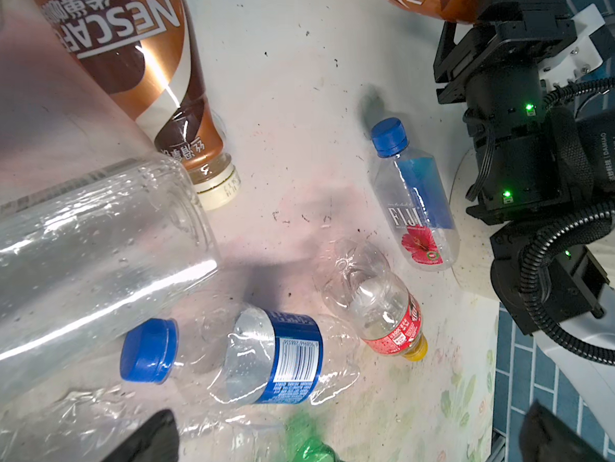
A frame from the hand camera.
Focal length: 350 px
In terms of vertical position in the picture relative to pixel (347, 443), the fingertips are further up.
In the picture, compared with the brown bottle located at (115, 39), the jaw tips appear lower.
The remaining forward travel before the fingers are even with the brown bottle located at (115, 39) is 10.4cm.
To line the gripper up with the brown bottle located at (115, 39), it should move 9.6cm to the left and 8.5cm up.
